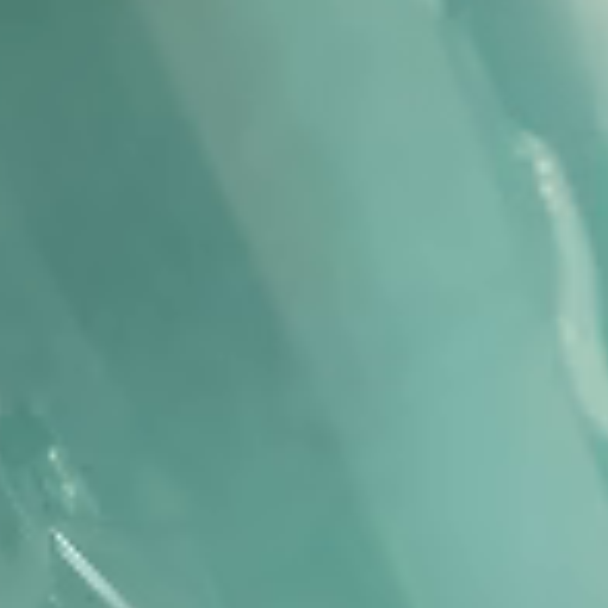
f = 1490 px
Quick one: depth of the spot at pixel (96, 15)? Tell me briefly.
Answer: From the viewpoint of this photo, the spot at pixel (96, 15) is 31.4 cm away.
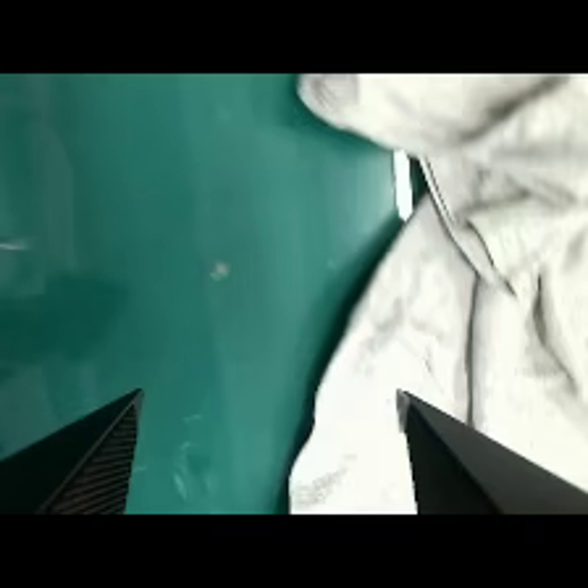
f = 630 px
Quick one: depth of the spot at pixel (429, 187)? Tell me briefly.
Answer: From the viewpoint of this photo, the spot at pixel (429, 187) is 30.4 cm away.
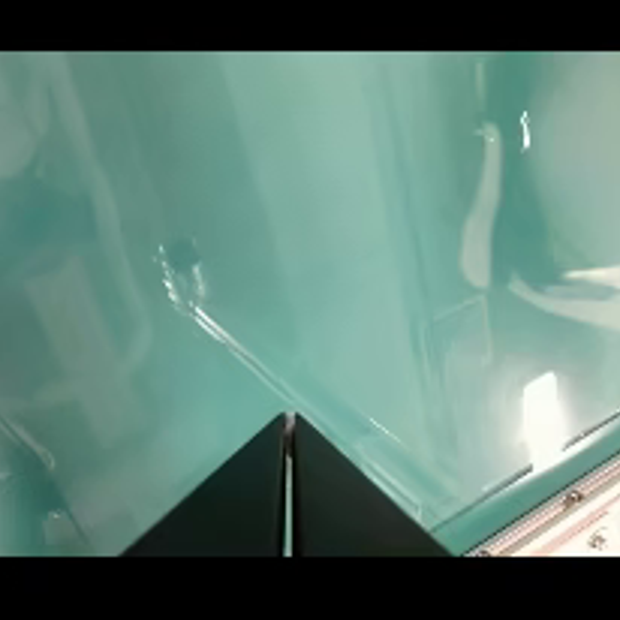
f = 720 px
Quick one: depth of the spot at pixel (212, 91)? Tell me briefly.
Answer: From the viewpoint of this photo, the spot at pixel (212, 91) is 26.2 cm away.
